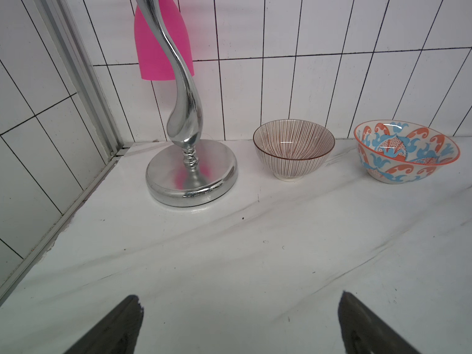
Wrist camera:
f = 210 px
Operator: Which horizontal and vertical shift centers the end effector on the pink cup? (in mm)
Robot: left by 78 millimetres, then up by 142 millimetres
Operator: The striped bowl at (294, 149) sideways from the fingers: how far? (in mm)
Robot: right by 104 millimetres
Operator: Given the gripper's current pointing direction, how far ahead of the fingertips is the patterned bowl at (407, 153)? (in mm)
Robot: 246 millimetres
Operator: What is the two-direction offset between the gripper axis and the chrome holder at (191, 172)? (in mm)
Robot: left by 58 millimetres, then down by 37 millimetres
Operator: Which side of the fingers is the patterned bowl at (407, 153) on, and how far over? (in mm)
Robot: right by 275 millimetres
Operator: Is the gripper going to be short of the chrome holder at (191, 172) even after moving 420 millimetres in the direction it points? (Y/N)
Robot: N
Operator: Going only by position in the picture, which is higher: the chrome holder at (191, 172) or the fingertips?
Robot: the chrome holder at (191, 172)
